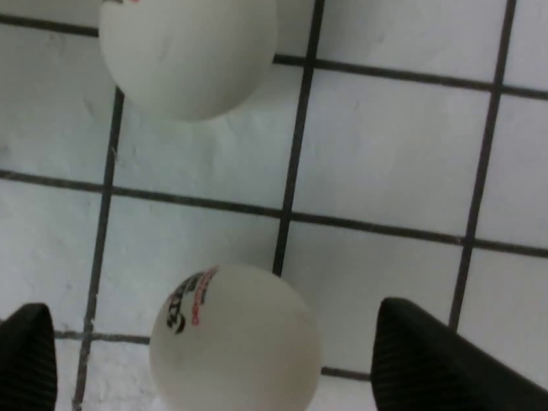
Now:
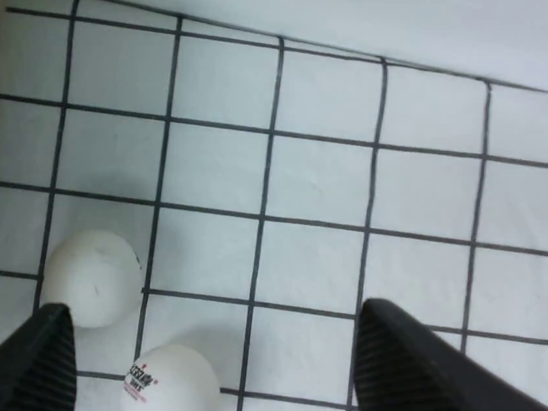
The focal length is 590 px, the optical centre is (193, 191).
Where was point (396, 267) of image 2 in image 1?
out of view
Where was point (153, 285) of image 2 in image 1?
out of view
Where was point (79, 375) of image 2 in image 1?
[35, 33]
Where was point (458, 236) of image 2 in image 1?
out of view
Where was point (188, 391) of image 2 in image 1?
out of view
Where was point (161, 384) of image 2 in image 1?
out of view
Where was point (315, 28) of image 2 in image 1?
out of view
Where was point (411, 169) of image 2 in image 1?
out of view
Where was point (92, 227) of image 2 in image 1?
out of view
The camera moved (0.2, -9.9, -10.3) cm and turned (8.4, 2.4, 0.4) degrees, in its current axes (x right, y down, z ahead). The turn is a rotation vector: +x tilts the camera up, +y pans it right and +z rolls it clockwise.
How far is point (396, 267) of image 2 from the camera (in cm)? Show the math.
Same point in image 1: out of view, so can't triangulate
Estimated depth ≈ 26.5 cm
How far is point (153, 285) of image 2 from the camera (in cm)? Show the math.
Same point in image 1: out of view, so can't triangulate
Estimated depth ≈ 26.3 cm
